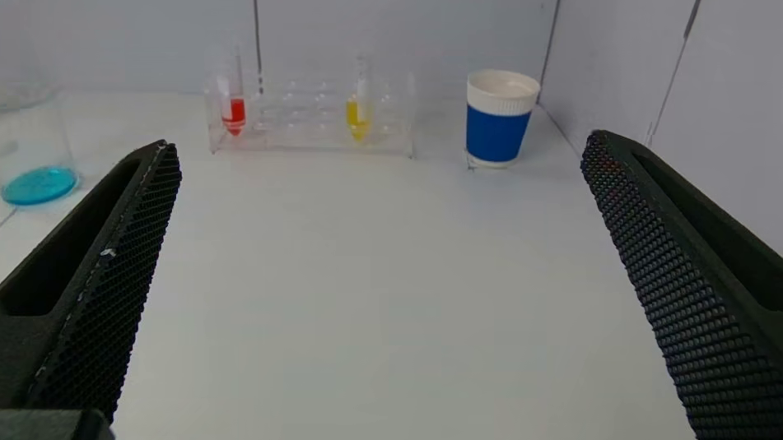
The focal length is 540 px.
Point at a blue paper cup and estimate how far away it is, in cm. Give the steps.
Position in the image: (502, 90)
Edges: (501, 167), (503, 71)
Apparent span = sqrt((503 - 501)**2 + (167 - 71)**2) = 96 px
Physical span ~ 10.9 cm
Distance = focal length * physical span / apparent span = 540 * 10.9 / 96 = 61.3 cm
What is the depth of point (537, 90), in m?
0.562
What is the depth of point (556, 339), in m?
0.388
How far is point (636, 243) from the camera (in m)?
0.102
